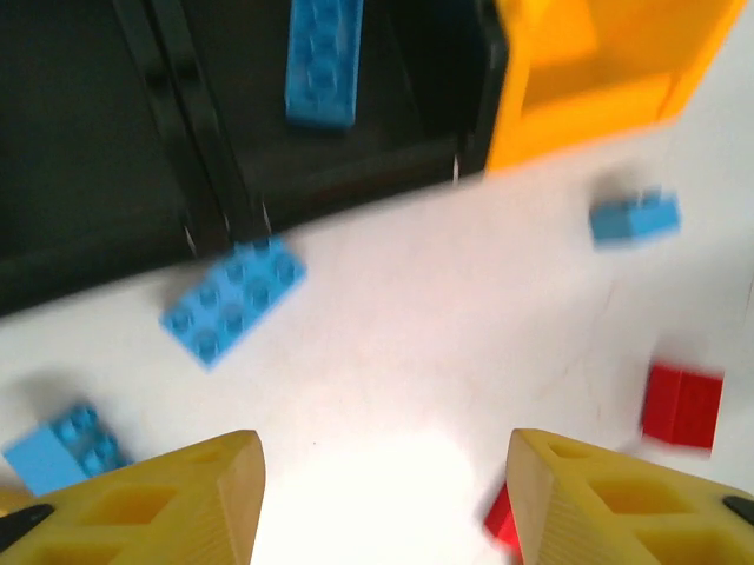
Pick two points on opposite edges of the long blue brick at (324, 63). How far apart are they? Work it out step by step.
Physical size ≈ 3.2 cm
Edges: (288, 61), (358, 65)
Size in pixels = √((358 - 288)² + (65 - 61)²) = 70 px
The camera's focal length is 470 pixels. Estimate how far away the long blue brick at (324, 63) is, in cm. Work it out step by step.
Depth = focal length · physical size / size in pixels = 470 · 3.2 / 70 = 21.5 cm
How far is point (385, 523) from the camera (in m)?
0.248
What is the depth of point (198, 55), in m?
0.149
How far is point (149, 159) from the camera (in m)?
0.216
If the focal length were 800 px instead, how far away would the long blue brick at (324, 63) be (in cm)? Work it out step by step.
Depth = focal length · physical size / size in pixels = 800 · 3.2 / 70 = 36.6 cm
